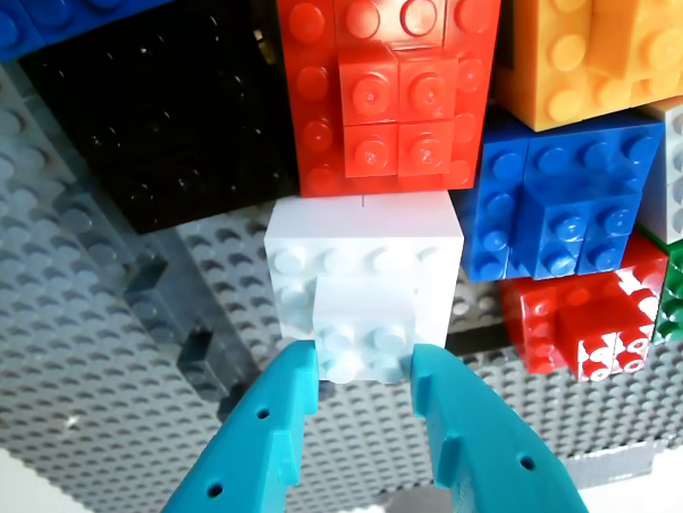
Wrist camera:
Distance of the point at (x=94, y=235) from the lens in m? Answer: around 0.075 meters
Of the point at (x=626, y=482) and the point at (x=531, y=244), which sits deeper in the scene? Answer: the point at (x=626, y=482)
From where this photo was taken, how far away is the point at (x=370, y=464) in m? Answer: around 0.170 meters
what's the real distance the point at (x=94, y=235) to the point at (x=36, y=434)
(Unit: m) Answer: around 0.115 meters
Which is farther out, the point at (x=123, y=270) or the point at (x=36, y=434)? Answer: the point at (x=36, y=434)
what depth is the point at (x=494, y=316) at
(Unit: m) Answer: around 0.119 meters
